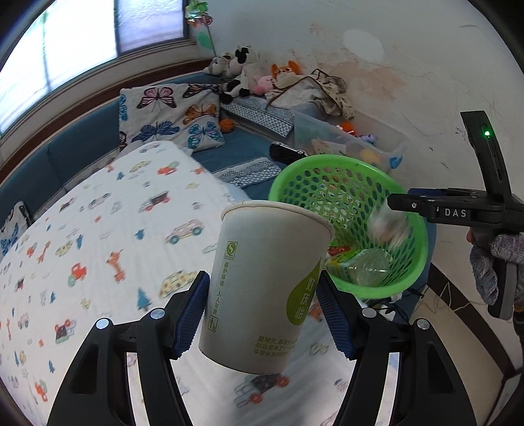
Query: The white paper cup at x=262, y=288 less wide than 9 centimeters? Write 1 for yes and 0 for no.
Result: 1
Query: Which one is deeper in the image, the bed quilt at x=98, y=248 or the white paper cup at x=262, y=288?
Result: the bed quilt
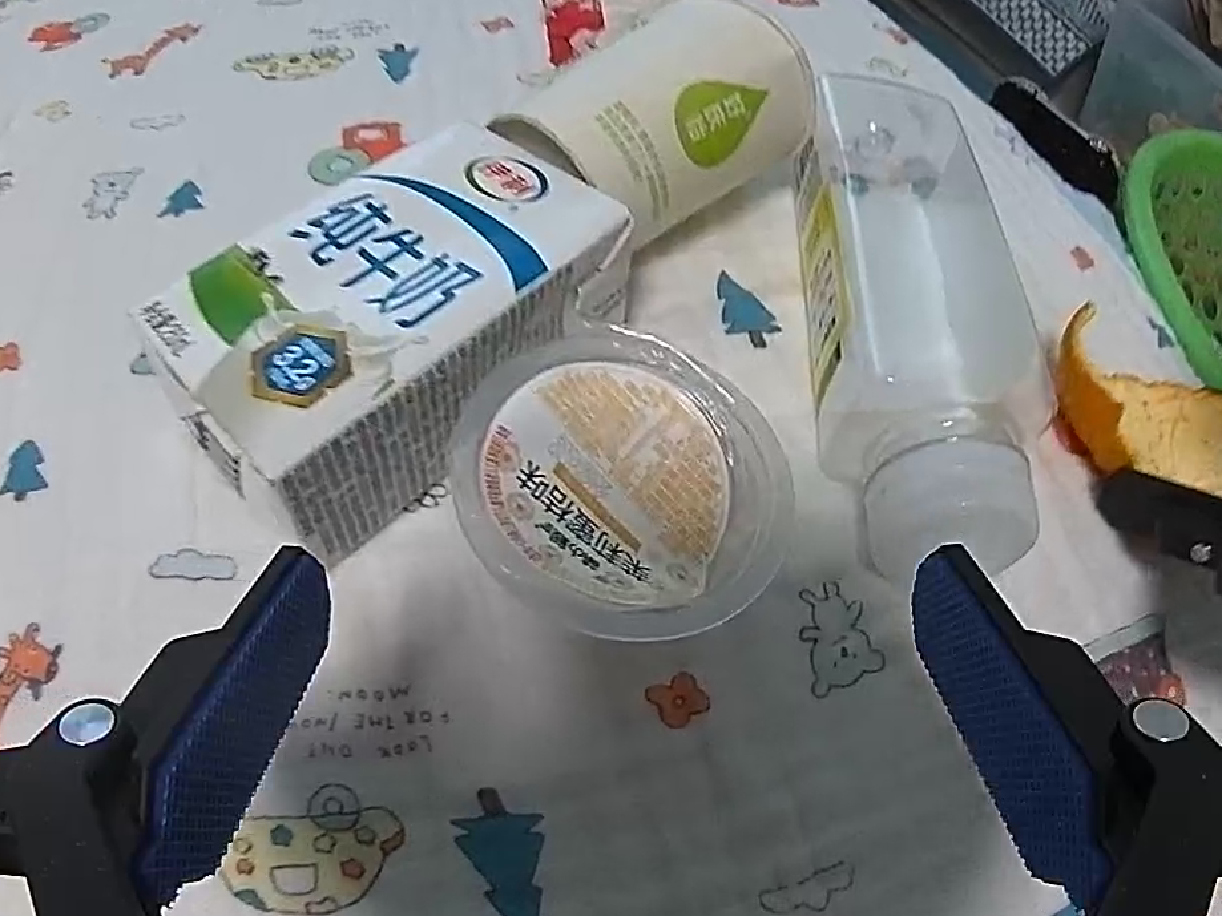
Query: The cream paper cup at x=670, y=130 less wide than 9 centimeters? Write 1 for yes and 0 for no.
Result: 1
Query: Which one is deeper in the image, the milk carton at x=384, y=323 or the cream paper cup at x=670, y=130?
Result: the cream paper cup
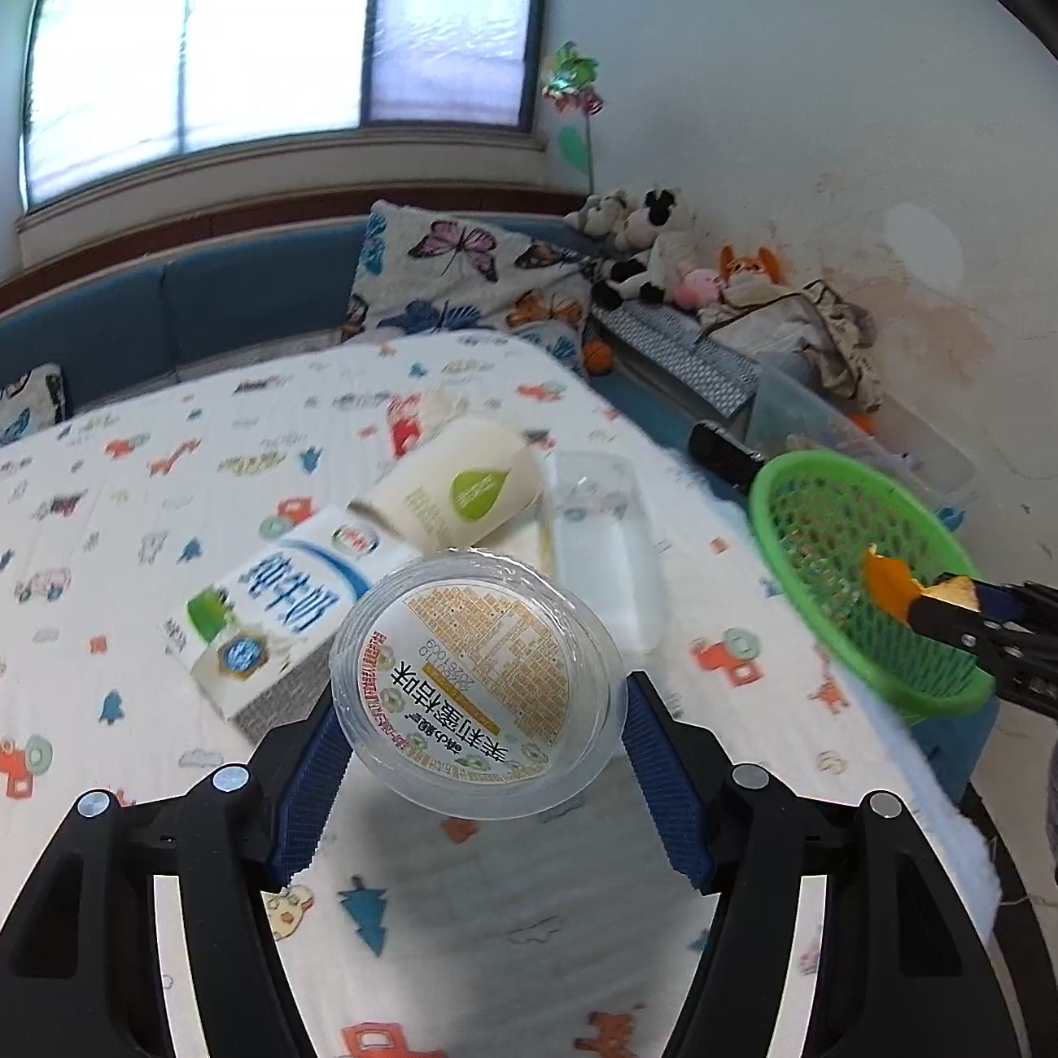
Query: Which one is deeper in the image, the paper cup at x=460, y=493 or the blue sofa at x=163, y=318?
Result: the blue sofa
